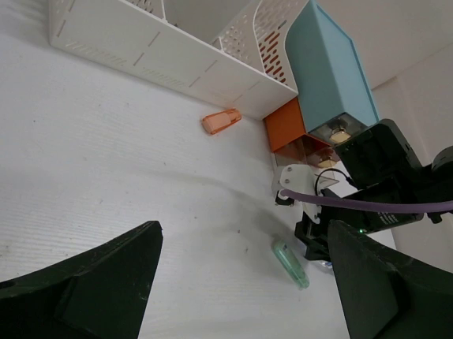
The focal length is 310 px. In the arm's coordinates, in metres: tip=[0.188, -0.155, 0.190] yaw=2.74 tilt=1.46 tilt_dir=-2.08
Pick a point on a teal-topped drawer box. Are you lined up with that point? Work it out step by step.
Teal-topped drawer box: pixel (332, 84)
Going straight down, the gripper lands at: (96, 292)
Gap right in the image ~ 0.214 m
Gap up in the image ~ 0.315 m
Image right, in the arm's axes = (cos(yaw), sin(yaw)) = (cos(2.74), sin(2.74)) = (-0.920, 0.391)
Image up, in the arm's axes = (-sin(yaw), cos(yaw)) = (-0.391, -0.920)
Move = gap right * image right + gap up * image up = 0.214 * (-0.920, 0.391) + 0.315 * (-0.391, -0.920) = (-0.320, -0.206) m
New position = tip + move = (0.188, -0.155) + (-0.320, -0.206) = (-0.132, -0.361) m
Distance to move = sqrt((-0.320)**2 + (-0.206)**2) = 0.381 m
Lined up (within 0.02 m)? 0.381 >= 0.02, so no
